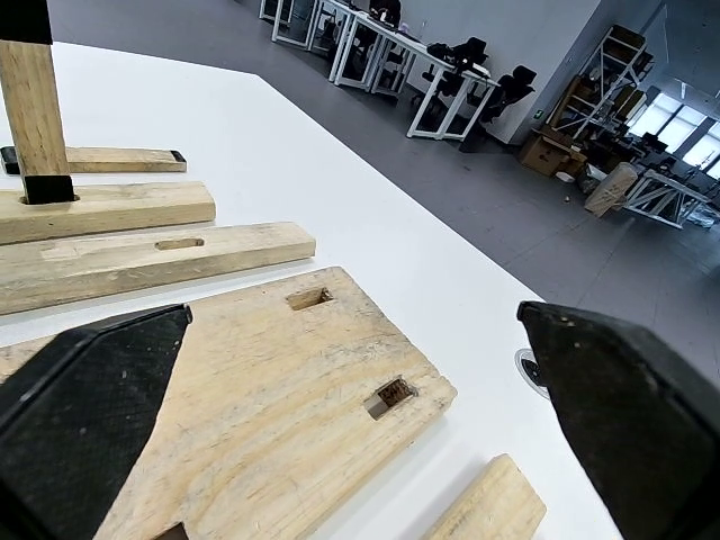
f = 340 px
**Question:** Could you estimate how far the spot at pixel [189, 107] is from the camera? Roughly is fine.
**Answer:** 450 millimetres

**Question:** distance camera the spot at pixel [205, 464]
Roughly is fine.
**Answer:** 147 millimetres

**Question:** The spot at pixel [450, 513] is how far from the camera? Roughly is fine.
**Answer:** 179 millimetres

**Question:** The spot at pixel [147, 516] vs the spot at pixel [222, 224], which is nearer the lens?
**Answer:** The spot at pixel [147, 516]

**Question:** Determine the additional camera distance of the spot at pixel [386, 278] over the spot at pixel [180, 296]. Roughly is fine.
**Answer:** 104 millimetres

